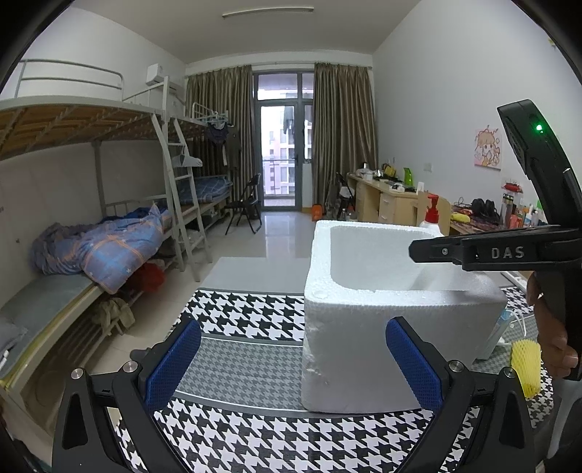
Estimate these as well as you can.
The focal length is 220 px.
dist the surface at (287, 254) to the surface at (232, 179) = 203.9 cm.
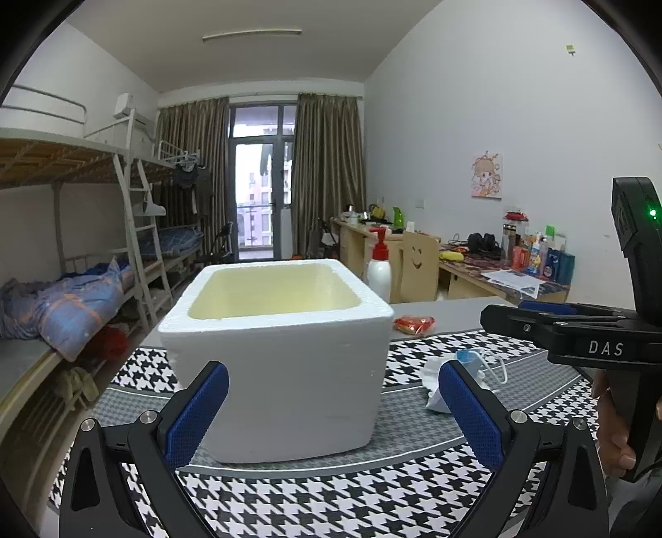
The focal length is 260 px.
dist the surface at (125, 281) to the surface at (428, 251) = 193.9 cm.
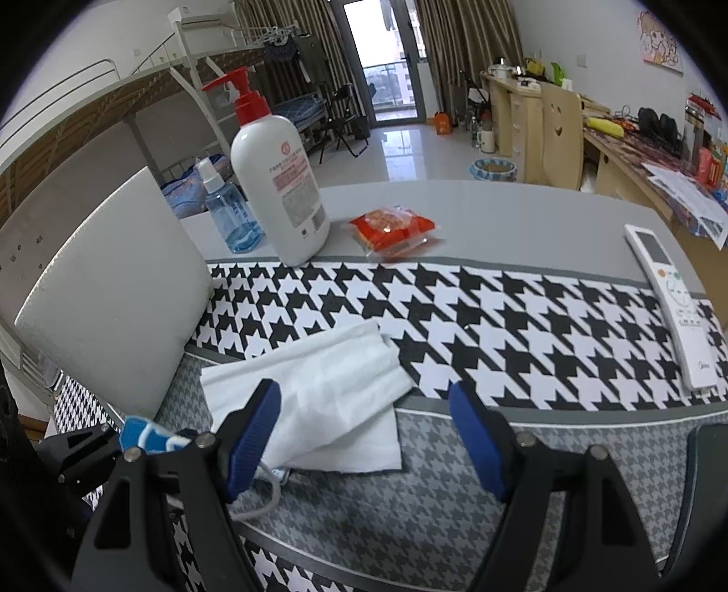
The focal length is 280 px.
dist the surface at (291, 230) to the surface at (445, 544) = 26.4 cm.
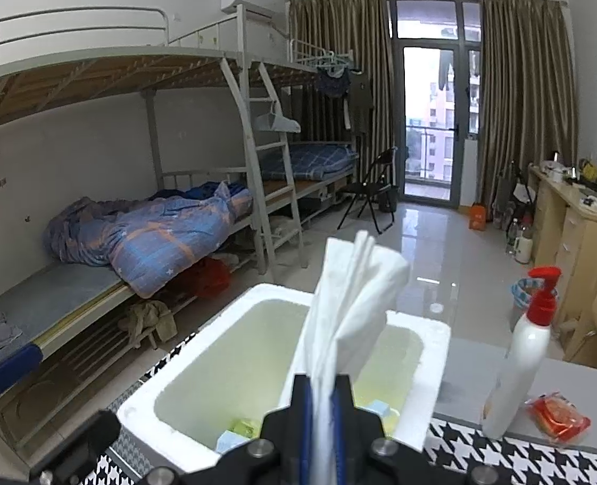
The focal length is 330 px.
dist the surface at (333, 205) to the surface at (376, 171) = 63.8 cm.
